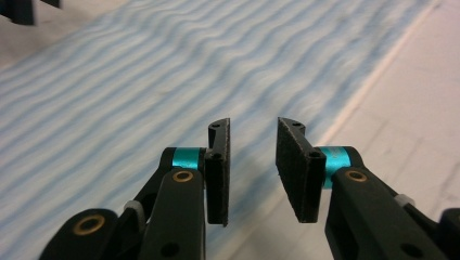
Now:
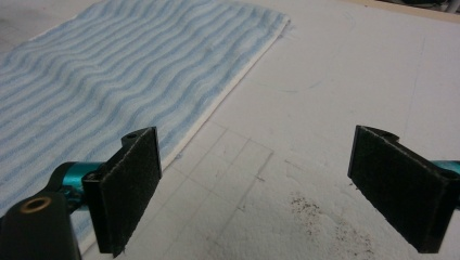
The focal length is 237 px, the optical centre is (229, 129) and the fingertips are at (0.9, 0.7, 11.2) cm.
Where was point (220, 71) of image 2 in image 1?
[364, 47]
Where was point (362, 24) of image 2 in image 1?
out of view
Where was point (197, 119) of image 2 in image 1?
[347, 104]
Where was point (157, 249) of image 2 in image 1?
out of view
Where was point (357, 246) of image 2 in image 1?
out of view
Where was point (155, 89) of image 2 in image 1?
[285, 62]
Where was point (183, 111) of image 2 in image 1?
[325, 92]
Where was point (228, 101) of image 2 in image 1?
[382, 85]
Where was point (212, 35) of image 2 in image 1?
[343, 1]
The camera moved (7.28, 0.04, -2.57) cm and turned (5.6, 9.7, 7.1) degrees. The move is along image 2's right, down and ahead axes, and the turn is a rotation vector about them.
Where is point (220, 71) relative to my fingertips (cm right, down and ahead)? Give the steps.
In image 1: (364, 47)
Lens distortion: small
Corrected for the turn = (364, 47) rotated by (-5.6, -9.7, -7.1) degrees = (304, 65)
Disparity in x = 304 - 220 = 84 px
Pixels from centre = 304 - 229 = 75 px
Depth = (focal length * move right - pixels from centre * move ahead) / disparity = (237 * 7.28 - 75 * (-2.57)) / 84 = (1725.36 - (-192.75)) / 84 = 1918.11 / 84 = 22.8 cm
Right of the camera = (x - centre x) * depth / focal length = (220 - 229) * 22.8 / 237 = -0.9 cm
Down from the camera = (y - centre y) * depth / focal length = (71 - 129) * 22.8 / 237 = -5.6 cm
Offset = (right, down, depth) - fingertips = (-0.9, -5.6, 22.8) - (0.9, 0.7, 11.2) = (-1.8, -6.3, 11.6) cm
Between the fingers? no
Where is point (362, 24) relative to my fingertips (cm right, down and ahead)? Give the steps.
In image 1: out of view, so can't triangulate
Depth ~ 27.0 cm
Right of the camera ~ 15.4 cm
Down from the camera ~ -12.2 cm
Offset = (right, down, depth) - fingertips = (15.4, -12.2, 27.0) - (0.9, 0.7, 11.2) = (14.5, -12.9, 15.8) cm
Between the fingers? no
